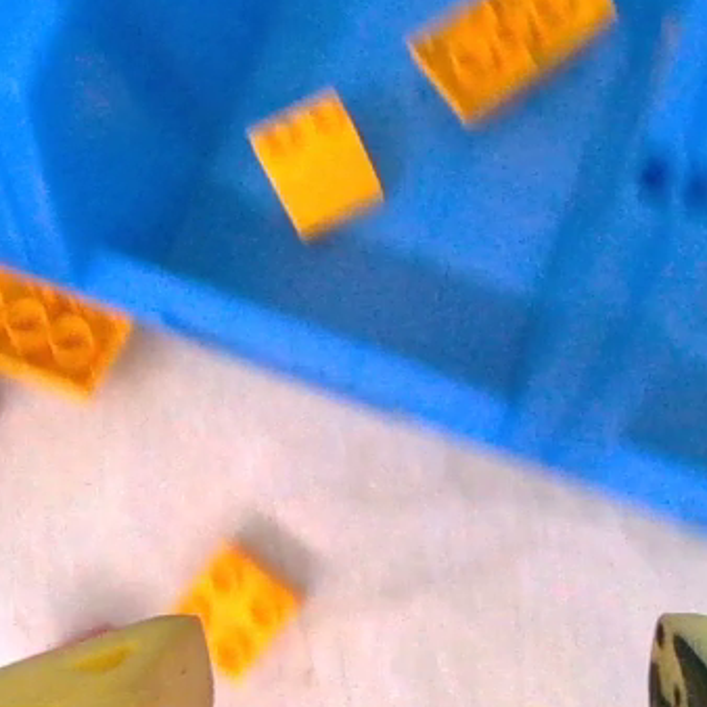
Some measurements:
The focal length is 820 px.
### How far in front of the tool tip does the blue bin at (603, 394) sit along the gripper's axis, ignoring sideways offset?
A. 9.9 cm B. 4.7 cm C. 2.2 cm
A

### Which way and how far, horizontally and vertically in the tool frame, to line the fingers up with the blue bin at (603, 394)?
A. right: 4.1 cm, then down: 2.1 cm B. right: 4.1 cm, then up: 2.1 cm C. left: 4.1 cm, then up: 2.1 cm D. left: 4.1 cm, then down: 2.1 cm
A

